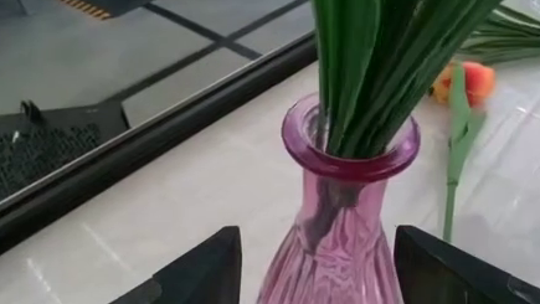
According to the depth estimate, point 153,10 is 95.6 inches from the camera.
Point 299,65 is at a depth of 15.4 inches.
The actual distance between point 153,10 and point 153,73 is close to 27.0 inches.
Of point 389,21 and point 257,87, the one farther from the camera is point 257,87.
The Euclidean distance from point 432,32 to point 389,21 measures 0.3 inches.
